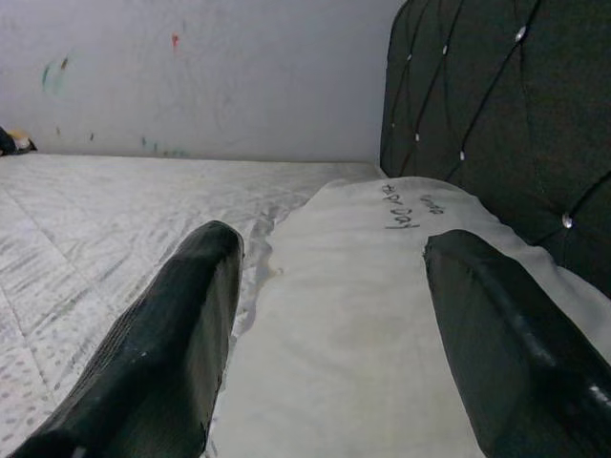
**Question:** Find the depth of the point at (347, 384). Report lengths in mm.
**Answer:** about 227 millimeters

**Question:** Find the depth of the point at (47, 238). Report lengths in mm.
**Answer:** about 733 millimeters

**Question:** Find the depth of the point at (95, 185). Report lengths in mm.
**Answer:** about 1057 millimeters

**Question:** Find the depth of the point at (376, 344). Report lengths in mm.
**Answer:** about 244 millimeters

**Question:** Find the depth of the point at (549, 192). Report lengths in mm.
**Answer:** about 422 millimeters

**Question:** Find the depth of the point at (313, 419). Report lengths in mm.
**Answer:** about 218 millimeters

